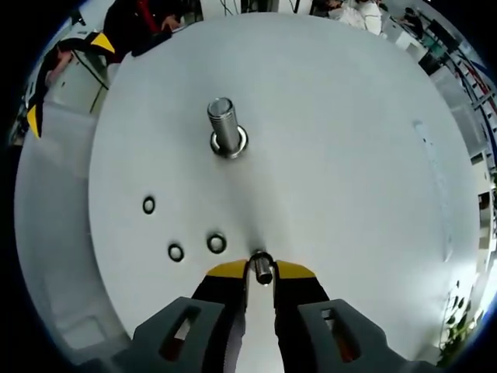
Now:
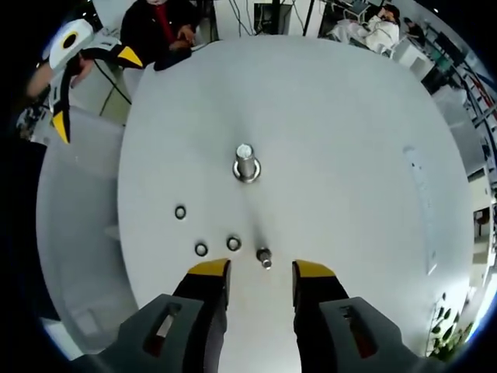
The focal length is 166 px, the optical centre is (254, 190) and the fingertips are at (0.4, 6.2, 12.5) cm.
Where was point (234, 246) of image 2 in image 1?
[217, 247]
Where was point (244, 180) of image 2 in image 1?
[226, 155]
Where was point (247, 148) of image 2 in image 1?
[224, 103]
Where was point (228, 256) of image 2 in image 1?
[212, 260]
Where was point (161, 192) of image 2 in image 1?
[130, 182]
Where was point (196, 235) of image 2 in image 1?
[168, 235]
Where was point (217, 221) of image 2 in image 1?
[196, 216]
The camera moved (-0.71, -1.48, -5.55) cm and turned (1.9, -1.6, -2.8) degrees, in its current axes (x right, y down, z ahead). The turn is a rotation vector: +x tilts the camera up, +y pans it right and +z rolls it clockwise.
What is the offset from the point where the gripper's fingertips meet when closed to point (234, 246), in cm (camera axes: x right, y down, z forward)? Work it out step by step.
Match in image 1: (217, 247)
Lens distortion: too large to triangulate
Depth: about 19.8 cm
Right of the camera: about -2.5 cm
Down from the camera: about 7.1 cm
From the fingertips = (right, down, depth) - fingertips = (-2.5, 7.1, 19.8) - (0.4, 6.2, 12.5) = (-2.9, 0.9, 7.3) cm
Would the fingertips close on that exact spot? no
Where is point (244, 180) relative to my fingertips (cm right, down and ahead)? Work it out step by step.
Match in image 1: (226, 155)
Lens distortion: small
With the camera's turn undone = (226, 155) rotated by (-1.9, 1.6, 2.8) degrees = (232, 160)
Shift in y = 160 - 180 = -20 px
Pixels from centre = 160 - 190 = -30 px
Depth = (focal length * move down - pixels from centre * move ahead) / shift = (166 * (-1.48) - (-30) * (-5.55)) / (-20) = (-245.68 - 166.5) / (-20) = -412.18 / (-20) = 20.6 cm
Right of the camera = (x - centre x) * depth / focal length = (244 - 254) * 20.6 / 166 = -1.2 cm
Down from the camera = (y - centre y) * depth / focal length = (180 - 190) * 20.6 / 166 = -1.2 cm
From the fingertips = (right, down, depth) - fingertips = (-1.2, -1.2, 20.6) - (0.4, 6.2, 12.5) = (-1.6, -7.4, 8.1) cm
Would the fingertips close on that exact spot? no
